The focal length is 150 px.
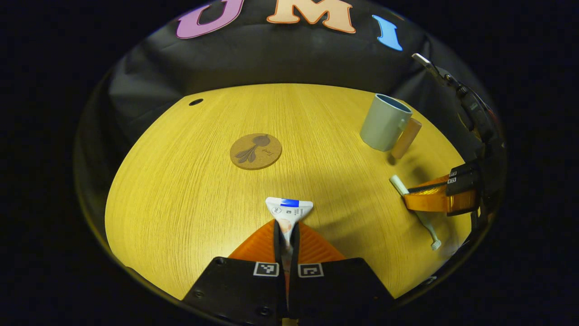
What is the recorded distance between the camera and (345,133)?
23.8cm

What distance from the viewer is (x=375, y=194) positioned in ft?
0.516

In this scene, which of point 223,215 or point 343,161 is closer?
point 223,215

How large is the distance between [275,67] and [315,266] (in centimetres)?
55.8

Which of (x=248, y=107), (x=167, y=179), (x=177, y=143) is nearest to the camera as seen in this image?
(x=167, y=179)

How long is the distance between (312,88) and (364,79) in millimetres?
249

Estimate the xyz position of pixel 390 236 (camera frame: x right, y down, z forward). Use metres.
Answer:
(0.116, 0.091, 0.118)

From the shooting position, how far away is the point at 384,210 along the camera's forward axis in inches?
5.57

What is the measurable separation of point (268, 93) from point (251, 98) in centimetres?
5.4

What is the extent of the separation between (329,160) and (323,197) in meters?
0.065

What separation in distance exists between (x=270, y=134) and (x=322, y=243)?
189mm

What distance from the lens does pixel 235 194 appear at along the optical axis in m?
0.154

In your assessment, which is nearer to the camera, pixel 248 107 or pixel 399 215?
pixel 399 215

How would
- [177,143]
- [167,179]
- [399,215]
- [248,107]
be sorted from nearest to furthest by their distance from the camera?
[399,215] → [167,179] → [177,143] → [248,107]

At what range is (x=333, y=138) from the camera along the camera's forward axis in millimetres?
228

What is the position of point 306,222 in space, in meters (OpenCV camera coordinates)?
(0.017, 0.065, 0.135)

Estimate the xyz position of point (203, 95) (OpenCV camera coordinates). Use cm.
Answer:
(-30.3, -28.2, 39.1)

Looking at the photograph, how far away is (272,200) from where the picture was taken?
0.142 m

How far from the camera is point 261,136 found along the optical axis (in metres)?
0.218

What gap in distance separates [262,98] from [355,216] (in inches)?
14.01

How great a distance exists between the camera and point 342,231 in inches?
5.03

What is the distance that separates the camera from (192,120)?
269mm
